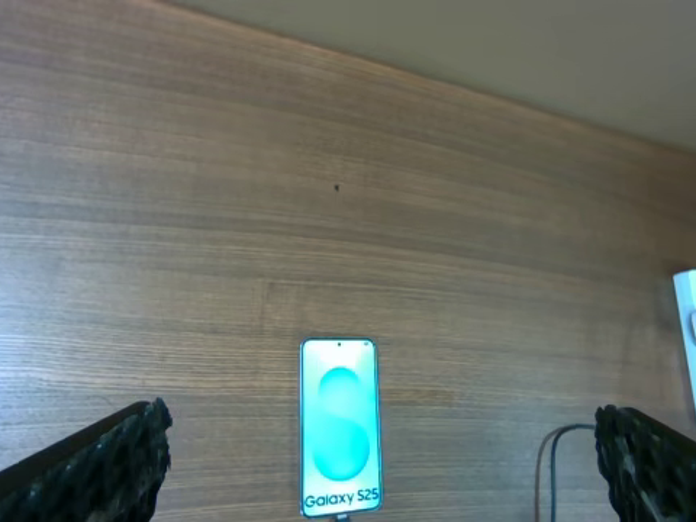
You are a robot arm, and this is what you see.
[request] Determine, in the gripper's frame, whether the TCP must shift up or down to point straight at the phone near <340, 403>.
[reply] Down.
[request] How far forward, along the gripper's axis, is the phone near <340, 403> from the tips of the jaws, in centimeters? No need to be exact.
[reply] 25 centimeters.
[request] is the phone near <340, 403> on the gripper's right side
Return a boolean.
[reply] False
